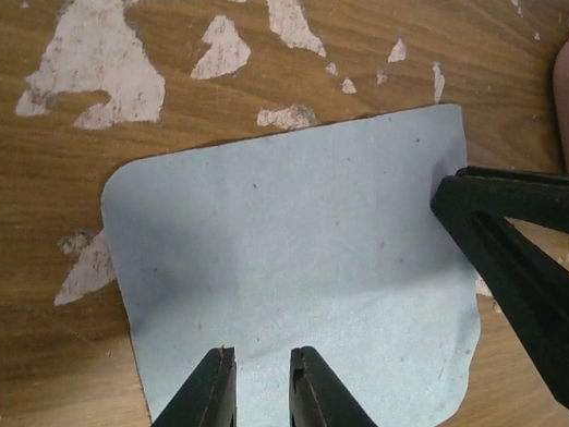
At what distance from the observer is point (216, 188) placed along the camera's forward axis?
11.3 centimetres

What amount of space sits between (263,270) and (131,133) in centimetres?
5.3

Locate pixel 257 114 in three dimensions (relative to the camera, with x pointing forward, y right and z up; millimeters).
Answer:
(118, -7, 27)

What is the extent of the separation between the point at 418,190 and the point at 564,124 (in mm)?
101

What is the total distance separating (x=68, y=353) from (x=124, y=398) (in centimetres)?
2.0

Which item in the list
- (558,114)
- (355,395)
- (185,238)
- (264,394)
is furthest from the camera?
(558,114)

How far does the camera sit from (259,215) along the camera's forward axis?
12.2 centimetres

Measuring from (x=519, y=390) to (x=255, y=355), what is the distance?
177 mm

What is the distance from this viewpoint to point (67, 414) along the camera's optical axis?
9.8 cm

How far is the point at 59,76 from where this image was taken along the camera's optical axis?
8.8 cm

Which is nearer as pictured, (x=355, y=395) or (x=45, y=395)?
(x=45, y=395)

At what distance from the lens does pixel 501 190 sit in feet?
0.46

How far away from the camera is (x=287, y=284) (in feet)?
0.43

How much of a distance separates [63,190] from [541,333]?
14.3cm

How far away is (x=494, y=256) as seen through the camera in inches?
5.87

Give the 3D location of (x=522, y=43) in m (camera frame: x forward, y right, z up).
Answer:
(0.189, 0.102, 0.073)

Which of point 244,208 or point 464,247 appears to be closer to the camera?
point 244,208

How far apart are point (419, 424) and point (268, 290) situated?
10.6 centimetres

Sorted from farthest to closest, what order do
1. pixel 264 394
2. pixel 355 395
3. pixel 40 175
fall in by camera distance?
pixel 355 395 > pixel 264 394 > pixel 40 175

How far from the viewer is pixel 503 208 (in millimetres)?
141

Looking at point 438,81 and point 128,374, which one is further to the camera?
point 438,81

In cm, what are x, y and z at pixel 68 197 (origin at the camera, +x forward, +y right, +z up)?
(9.2, -4.8, 0.4)

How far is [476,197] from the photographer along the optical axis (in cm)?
14.8
